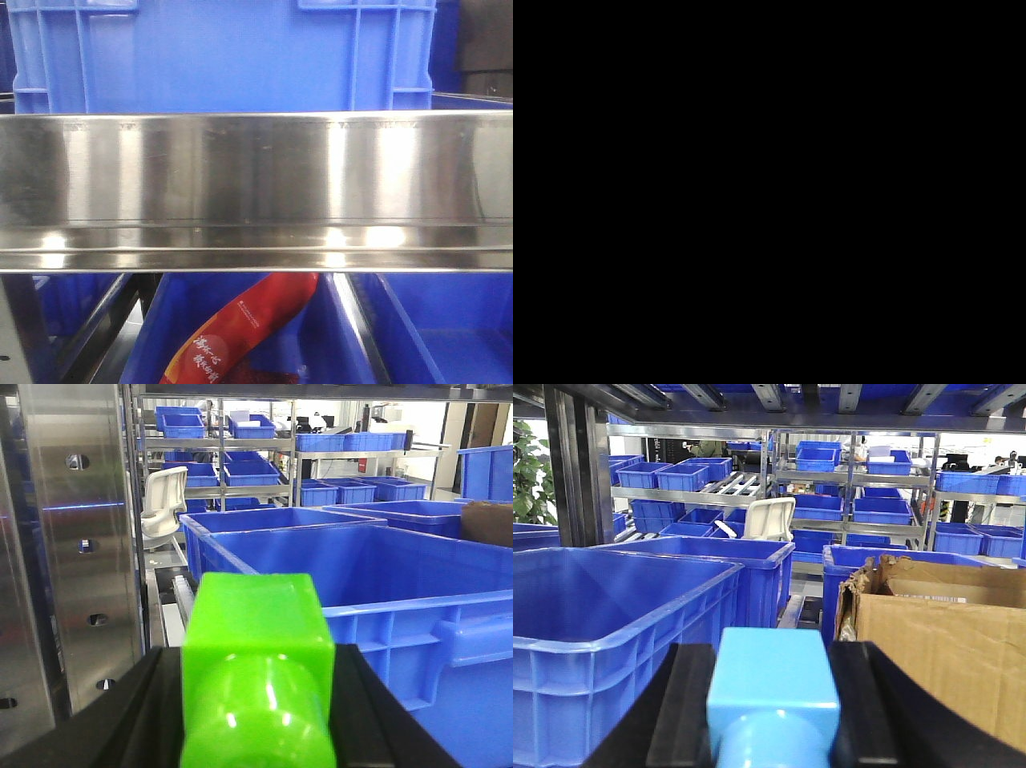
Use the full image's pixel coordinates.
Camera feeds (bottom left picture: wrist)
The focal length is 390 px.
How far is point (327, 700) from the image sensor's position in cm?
8.6

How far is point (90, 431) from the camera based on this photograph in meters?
0.212

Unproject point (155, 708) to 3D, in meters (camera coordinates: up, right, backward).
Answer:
(-0.035, -0.021, -0.092)

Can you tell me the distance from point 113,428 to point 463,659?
27.3 centimetres

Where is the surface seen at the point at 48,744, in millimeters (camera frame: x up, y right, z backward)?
(-32, -34, -68)

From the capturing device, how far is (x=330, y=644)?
0.087m

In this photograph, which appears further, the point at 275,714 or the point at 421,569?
the point at 421,569

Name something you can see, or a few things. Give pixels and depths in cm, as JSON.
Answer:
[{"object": "blue bin", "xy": [416, 602], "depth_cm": 26.9}, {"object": "green block", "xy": [256, 696], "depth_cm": 7.9}]

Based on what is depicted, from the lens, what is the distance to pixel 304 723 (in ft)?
0.251

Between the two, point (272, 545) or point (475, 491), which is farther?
point (475, 491)

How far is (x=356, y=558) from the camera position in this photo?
71.6 cm

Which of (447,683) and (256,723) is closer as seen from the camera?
(256,723)

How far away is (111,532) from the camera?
23.1 centimetres

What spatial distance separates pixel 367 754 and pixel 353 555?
66.9 centimetres

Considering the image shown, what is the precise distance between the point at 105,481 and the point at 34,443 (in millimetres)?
39

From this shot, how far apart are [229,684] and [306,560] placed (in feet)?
2.044

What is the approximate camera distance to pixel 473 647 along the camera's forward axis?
0.278 meters

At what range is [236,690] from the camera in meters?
0.080
